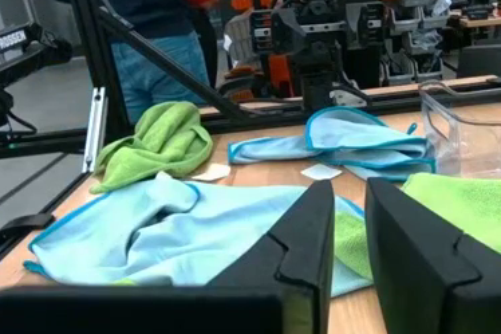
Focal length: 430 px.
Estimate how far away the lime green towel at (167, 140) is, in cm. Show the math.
Actual size ≈ 15.8 cm
Edge pixels: (100, 154), (206, 132)
Size in the image = √((206 - 100)² + (154 - 132)²) = 108 px
Depth = focal length · actual size / size in the image = 430 · 15.8 / 108 = 62.9 cm
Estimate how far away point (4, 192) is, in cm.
270.1
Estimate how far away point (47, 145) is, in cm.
77.3
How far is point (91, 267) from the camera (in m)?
0.400
